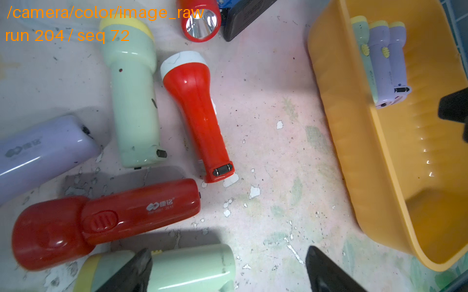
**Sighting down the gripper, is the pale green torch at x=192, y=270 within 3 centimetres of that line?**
No.

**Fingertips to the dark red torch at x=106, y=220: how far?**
~9.4 centimetres.

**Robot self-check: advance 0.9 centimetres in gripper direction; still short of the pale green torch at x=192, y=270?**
Yes.

